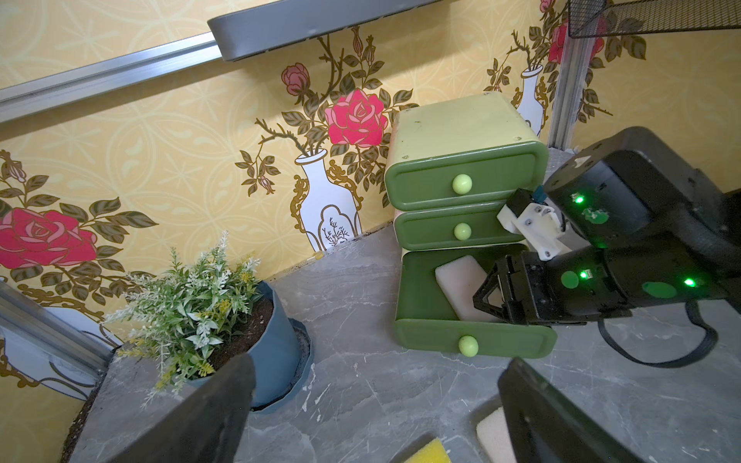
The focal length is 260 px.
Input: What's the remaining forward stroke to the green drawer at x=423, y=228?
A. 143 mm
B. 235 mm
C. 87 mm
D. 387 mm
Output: B
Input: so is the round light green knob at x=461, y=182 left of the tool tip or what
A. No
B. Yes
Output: A
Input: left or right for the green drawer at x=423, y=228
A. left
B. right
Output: B
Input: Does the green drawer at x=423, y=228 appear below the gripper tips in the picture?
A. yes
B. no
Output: B
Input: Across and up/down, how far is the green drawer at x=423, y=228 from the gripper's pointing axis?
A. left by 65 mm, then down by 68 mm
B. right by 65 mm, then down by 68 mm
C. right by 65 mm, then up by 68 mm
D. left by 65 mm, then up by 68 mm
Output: B
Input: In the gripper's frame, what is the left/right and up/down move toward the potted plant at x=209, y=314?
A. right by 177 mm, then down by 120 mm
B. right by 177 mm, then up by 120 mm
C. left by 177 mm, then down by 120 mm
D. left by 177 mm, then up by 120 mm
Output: C
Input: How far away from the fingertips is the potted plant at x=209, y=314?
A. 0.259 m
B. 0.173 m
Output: A
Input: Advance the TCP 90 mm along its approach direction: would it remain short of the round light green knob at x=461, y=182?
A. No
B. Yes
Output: B
